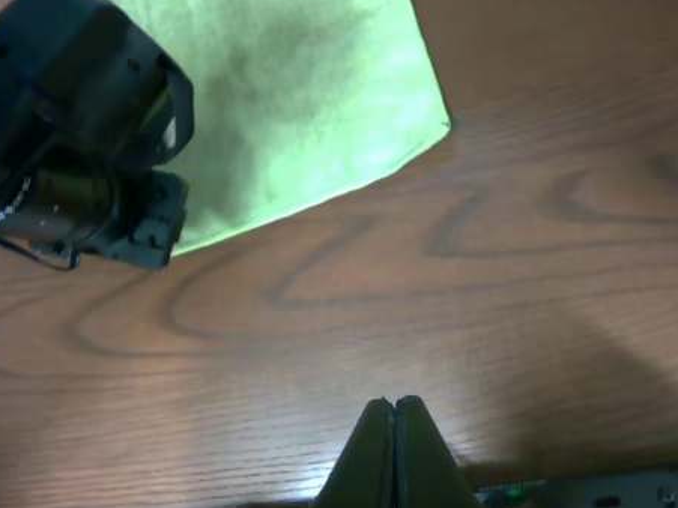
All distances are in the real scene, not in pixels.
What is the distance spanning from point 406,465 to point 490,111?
0.350 meters

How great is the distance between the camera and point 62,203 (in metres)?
0.255

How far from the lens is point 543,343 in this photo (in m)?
0.334

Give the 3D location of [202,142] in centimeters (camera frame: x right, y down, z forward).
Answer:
(-11.7, -9.8, 43.8)

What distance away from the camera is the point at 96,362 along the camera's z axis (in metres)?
0.437

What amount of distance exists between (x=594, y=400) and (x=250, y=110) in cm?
35.6

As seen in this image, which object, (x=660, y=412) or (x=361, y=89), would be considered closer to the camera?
(x=660, y=412)

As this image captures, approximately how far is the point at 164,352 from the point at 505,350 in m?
0.275

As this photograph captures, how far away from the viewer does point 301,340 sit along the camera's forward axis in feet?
1.269

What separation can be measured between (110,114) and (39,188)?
47 mm

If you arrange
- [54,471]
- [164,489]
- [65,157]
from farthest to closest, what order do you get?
[54,471]
[164,489]
[65,157]

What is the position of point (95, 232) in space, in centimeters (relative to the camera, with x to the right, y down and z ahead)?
(-13.9, -1.3, 29.6)

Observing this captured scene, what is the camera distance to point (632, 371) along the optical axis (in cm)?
31.4

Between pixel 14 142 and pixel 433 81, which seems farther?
pixel 433 81

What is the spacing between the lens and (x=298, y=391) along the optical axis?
1.252ft

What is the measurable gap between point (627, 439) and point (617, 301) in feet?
0.306

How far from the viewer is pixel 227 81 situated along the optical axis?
1.450ft

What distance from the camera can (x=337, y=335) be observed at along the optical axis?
379mm

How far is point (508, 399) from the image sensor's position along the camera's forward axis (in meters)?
0.336

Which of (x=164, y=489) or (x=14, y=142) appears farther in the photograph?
(x=164, y=489)

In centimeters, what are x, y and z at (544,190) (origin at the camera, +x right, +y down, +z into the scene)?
(15.3, -4.8, 34.9)

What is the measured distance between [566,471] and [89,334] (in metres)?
0.398

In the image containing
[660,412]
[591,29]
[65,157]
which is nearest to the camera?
[65,157]
